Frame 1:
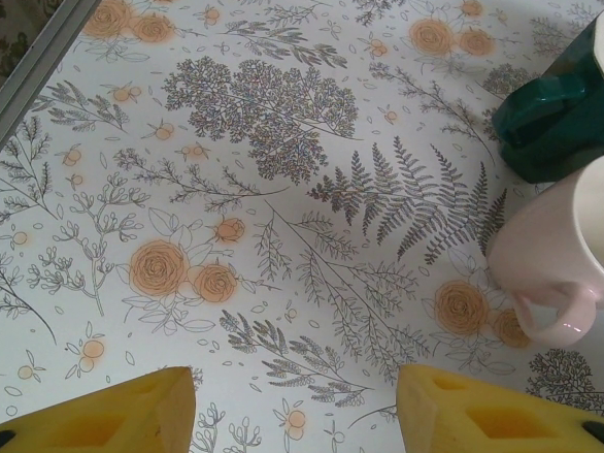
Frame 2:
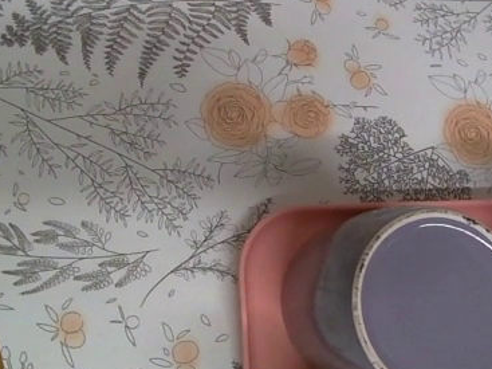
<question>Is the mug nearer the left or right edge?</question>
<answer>Right</answer>
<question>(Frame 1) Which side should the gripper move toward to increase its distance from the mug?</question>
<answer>Left</answer>
